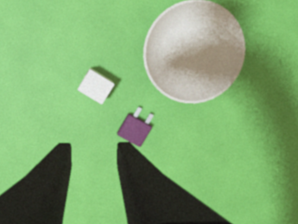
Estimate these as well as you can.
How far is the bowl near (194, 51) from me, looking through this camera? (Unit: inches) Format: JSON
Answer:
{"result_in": 18.7}
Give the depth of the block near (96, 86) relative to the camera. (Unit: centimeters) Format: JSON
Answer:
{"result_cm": 41.9}
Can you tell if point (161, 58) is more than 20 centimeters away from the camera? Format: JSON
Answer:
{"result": true}
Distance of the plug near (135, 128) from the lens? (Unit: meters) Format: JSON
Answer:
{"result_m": 0.471}
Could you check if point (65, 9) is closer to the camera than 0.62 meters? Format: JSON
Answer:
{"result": true}
